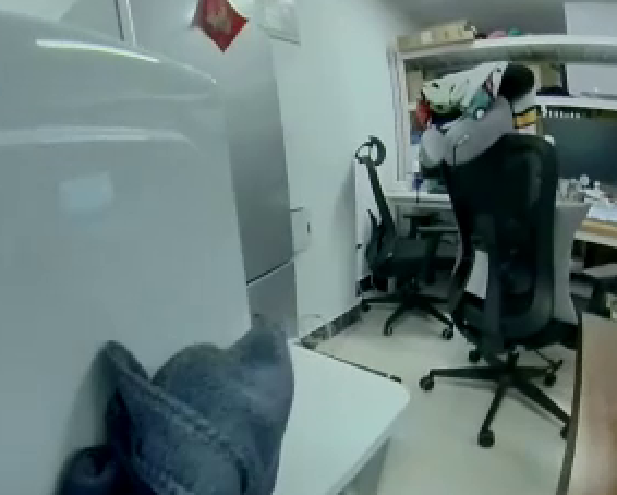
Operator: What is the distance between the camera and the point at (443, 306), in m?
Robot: 2.23 metres.
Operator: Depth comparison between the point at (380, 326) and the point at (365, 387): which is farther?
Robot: The point at (380, 326).
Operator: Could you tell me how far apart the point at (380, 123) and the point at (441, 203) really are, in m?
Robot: 0.81 metres.
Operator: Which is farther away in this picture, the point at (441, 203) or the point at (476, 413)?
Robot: The point at (441, 203).
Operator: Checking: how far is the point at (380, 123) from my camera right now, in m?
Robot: 2.66 metres.
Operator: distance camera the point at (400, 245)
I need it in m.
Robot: 1.97 metres.
